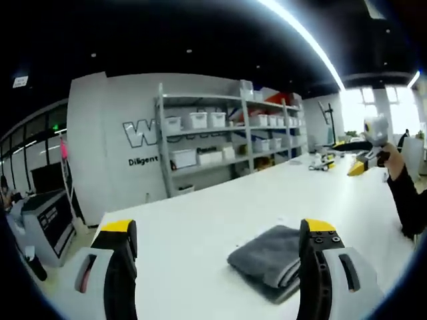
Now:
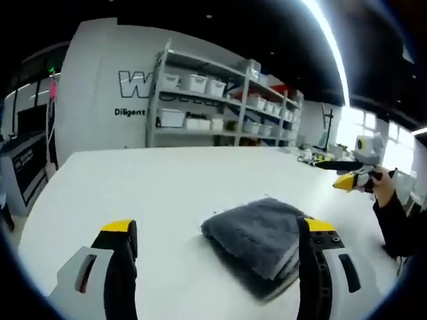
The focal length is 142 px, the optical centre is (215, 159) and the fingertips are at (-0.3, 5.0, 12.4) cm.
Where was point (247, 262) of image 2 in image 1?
[260, 278]
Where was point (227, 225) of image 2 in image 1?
[244, 254]
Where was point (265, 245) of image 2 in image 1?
[269, 265]
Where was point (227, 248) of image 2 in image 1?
[245, 271]
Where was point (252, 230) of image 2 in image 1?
[262, 255]
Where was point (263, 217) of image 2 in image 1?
[271, 244]
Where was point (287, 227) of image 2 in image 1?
[289, 247]
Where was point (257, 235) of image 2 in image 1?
[265, 258]
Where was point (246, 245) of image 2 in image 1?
[257, 267]
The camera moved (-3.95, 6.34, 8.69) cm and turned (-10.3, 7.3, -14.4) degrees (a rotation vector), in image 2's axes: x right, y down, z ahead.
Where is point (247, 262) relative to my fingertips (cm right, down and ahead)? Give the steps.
Same point in image 1: (260, 278)
Lens distortion: large, but it has little effect on this depth
Without the rotation = (260, 278) rotated by (10.3, -7.3, 14.4) degrees = (213, 243)
Shift in x = 213 - 247 = -34 px
Pixels from centre = 213 - 215 = -2 px
Depth = (focal length * move right - pixels from centre * move ahead) / shift = (142 * (-3.95) - (-2) * 8.69) / (-34) = (-560.9 - (-17.38)) / (-34) = -543.52 / (-34) = 16.0 cm
Right of the camera ≈ 4.5 cm
Down from the camera ≈ 14.6 cm
From the fingertips = (right, down, depth) - fingertips = (4.5, 14.6, 16.0) - (-0.3, 5.0, 12.4) = (4.8, 9.6, 3.6) cm
Between the fingers? no
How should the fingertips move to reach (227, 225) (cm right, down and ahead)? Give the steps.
Same point in image 1: (244, 254)
Lens distortion: large, but it has little effect on this depth
Without the rotation = (244, 254) rotated by (10.3, -7.3, 14.4) degrees = (205, 222)
Shift in x = 205 - 227 = -22 px
Pixels from centre = 205 - 215 = -10 px
Depth = (focal length * move right - pixels from centre * move ahead) / shift = (142 * (-3.95) - (-10) * 8.69) / (-22) = (-560.9 - (-86.9)) / (-22) = -474 / (-22) = 21.5 cm
Right of the camera ≈ 2.0 cm
Down from the camera ≈ 10.7 cm
From the fingertips = (right, down, depth) - fingertips = (2.0, 10.7, 21.5) - (-0.3, 5.0, 12.4) = (2.3, 5.7, 9.1) cm
Between the fingers? no
